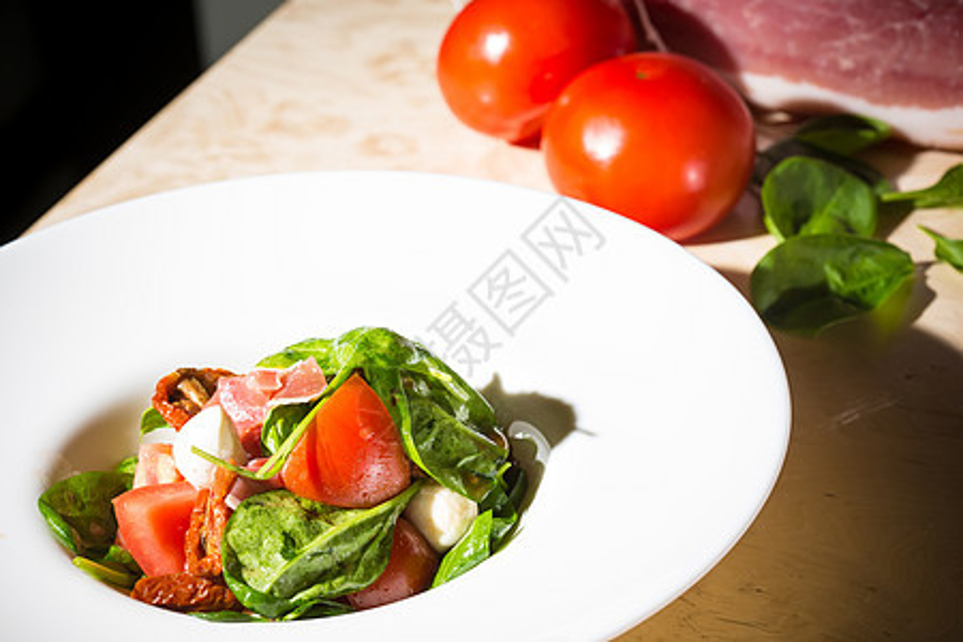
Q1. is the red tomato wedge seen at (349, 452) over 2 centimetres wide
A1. yes

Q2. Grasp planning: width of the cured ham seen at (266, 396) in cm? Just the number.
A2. 2.3

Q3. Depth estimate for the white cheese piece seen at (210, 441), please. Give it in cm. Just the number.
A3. 47.4

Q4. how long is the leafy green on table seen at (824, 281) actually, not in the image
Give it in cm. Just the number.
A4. 5.5

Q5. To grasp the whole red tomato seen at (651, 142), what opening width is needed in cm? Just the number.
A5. 7.6

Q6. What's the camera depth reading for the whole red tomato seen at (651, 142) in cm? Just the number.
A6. 60.5

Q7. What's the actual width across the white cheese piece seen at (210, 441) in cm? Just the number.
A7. 2.1

